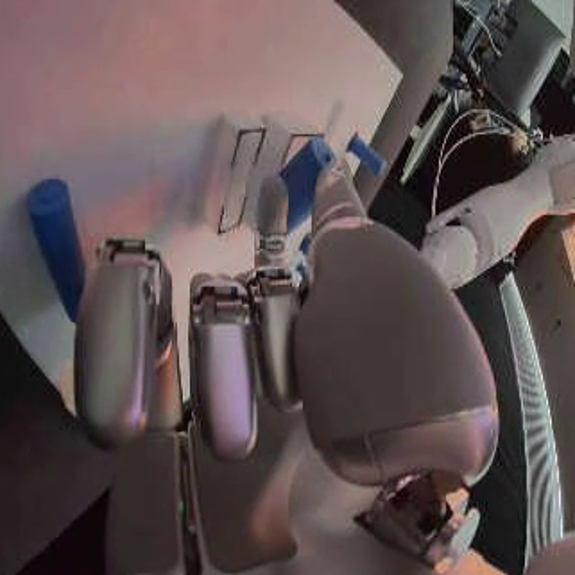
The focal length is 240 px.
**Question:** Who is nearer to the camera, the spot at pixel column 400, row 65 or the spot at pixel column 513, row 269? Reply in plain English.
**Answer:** Going with the spot at pixel column 400, row 65.

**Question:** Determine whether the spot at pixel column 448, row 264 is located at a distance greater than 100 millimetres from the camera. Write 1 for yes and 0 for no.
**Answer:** 1

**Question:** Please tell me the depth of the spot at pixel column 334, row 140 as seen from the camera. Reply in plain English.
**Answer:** Its depth is about 209 millimetres.

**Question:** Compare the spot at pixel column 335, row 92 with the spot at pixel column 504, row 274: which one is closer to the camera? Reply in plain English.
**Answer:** The closer one is the spot at pixel column 335, row 92.

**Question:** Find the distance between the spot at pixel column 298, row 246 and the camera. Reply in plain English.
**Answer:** It's 305 millimetres away.

